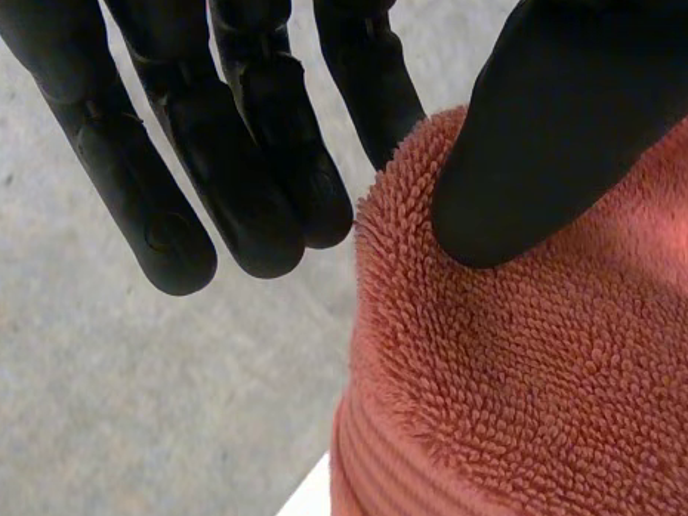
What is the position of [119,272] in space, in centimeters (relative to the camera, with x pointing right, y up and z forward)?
(-25.6, -1.7, 65.6)

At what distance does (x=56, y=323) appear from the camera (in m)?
0.629

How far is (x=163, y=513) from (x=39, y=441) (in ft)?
0.535

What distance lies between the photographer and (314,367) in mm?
739

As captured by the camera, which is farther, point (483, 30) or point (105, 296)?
point (483, 30)

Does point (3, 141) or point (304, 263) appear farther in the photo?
point (304, 263)

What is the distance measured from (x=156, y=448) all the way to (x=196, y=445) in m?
0.046

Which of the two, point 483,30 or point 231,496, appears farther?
point 483,30

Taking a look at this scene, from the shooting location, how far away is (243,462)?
69.8cm

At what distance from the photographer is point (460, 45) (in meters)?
0.846

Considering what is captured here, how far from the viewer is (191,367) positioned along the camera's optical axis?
2.235 feet

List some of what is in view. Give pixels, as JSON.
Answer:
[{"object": "towel", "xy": [570, 428]}]

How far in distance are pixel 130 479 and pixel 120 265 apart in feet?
0.809

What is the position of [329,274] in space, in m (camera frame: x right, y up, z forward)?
(-0.019, -0.022, 0.753)

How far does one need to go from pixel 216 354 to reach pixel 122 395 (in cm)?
11.6

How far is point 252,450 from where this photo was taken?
0.703 metres

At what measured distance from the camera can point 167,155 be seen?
2.257 ft

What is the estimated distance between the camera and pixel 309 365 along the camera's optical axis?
29.01 inches
